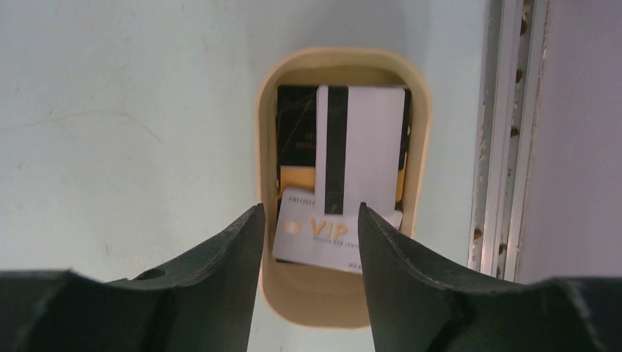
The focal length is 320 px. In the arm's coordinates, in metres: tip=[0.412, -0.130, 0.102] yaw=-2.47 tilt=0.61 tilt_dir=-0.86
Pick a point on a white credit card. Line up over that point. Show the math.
White credit card: pixel (359, 110)
Spot straight below the gripper: (313, 174)
Offset right in the image ≈ 0.029 m
Offset up in the image ≈ 0.042 m
Image right, in the arm's axes = (cos(yaw), sin(yaw)) = (cos(-2.47), sin(-2.47)) = (-0.783, -0.622)
Image up, in the arm's axes = (-sin(yaw), cos(yaw)) = (0.622, -0.783)
Move = offset right × image right + offset up × image up = 0.029 × (-0.783, -0.622) + 0.042 × (0.622, -0.783) = (0.003, -0.051) m
New position = tip + move = (0.412, -0.130) + (0.003, -0.051) = (0.415, -0.181) m
Length of the move = √(0.003² + (-0.051)²) = 0.051 m
Lined up already (within 0.02 m)? 0.051 ≥ 0.02, so no
